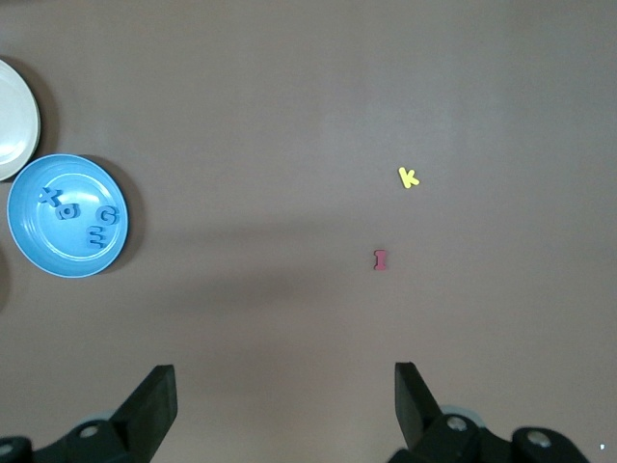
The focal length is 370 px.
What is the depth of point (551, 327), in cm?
59.1
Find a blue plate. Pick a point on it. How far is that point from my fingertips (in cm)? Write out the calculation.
Where the fingertips would meet: at (285, 369), depth ~ 16.4 cm
Blue plate: at (67, 212), depth ~ 60.2 cm
Ahead = object depth - fingertip depth = 60.2 - 16.4 = 43.8 cm
Right of the fingertips ~ -38.3 cm
Down from the fingertips ~ -9.3 cm
Straight-line distance = sqrt(ahead**2 + right**2 + down**2) = sqrt(43.8**2 + (-38.3)**2 + (-9.3)**2) = 58.9 cm
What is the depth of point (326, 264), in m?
0.597
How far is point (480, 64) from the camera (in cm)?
54.3
